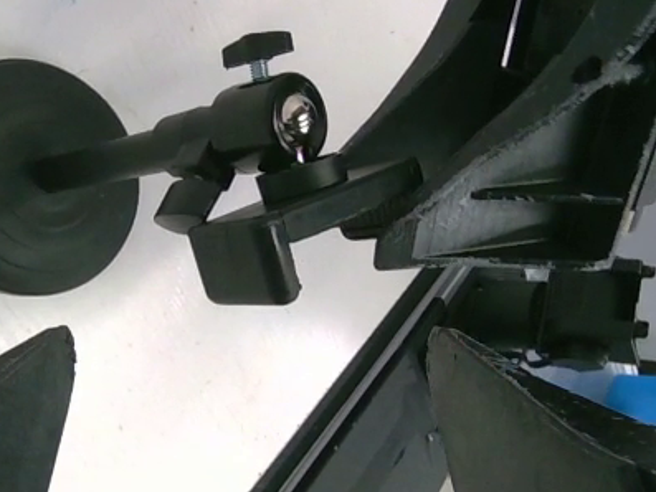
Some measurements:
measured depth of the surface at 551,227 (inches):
9.0
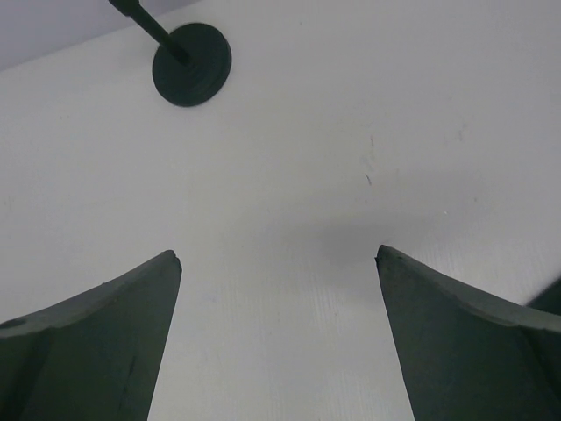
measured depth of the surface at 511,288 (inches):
12.4
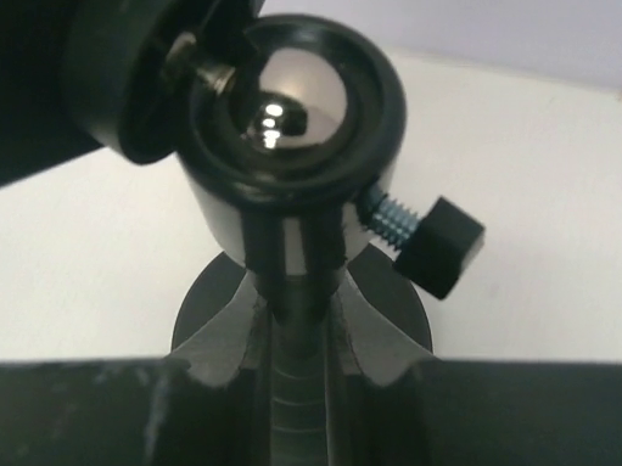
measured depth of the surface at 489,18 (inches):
8.9
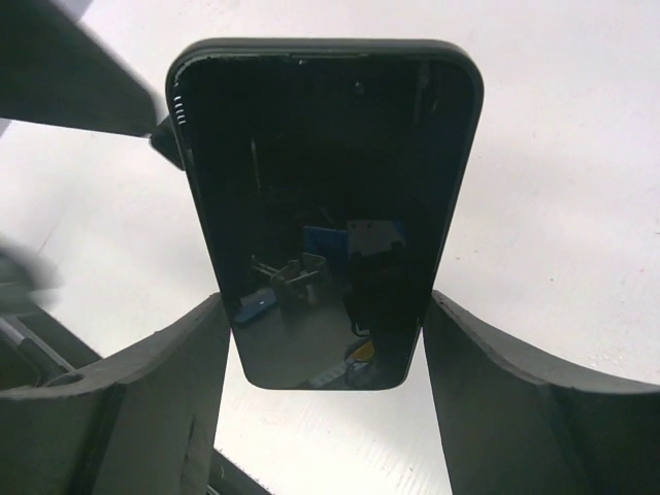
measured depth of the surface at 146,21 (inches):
23.0
